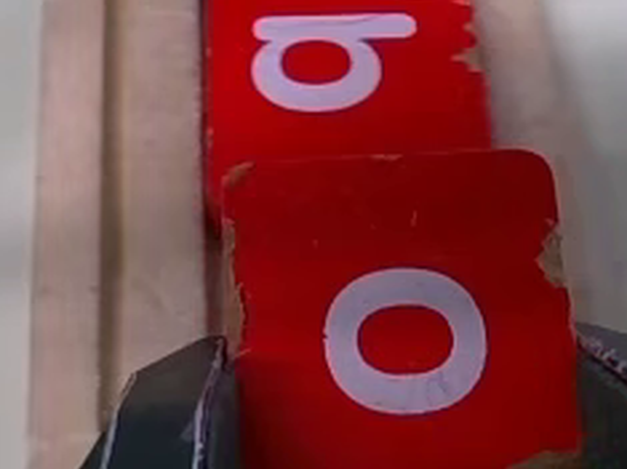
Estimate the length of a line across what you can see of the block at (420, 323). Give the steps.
Real span ≈ 2.9 cm
Endpoints: (238, 335), (569, 315)
Span in the image = √((569 − 238)² + (335 − 315)²) = 332 px
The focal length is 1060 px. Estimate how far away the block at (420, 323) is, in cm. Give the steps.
Depth = focal length × real span / span in the image = 1060 × 2.9 / 332 = 9.3 cm
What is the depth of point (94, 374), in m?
0.108
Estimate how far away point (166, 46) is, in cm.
12.4
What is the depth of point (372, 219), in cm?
9.6
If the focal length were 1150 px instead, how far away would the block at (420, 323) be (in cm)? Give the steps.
Depth = focal length × real span / span in the image = 1150 × 2.9 / 332 = 10.0 cm
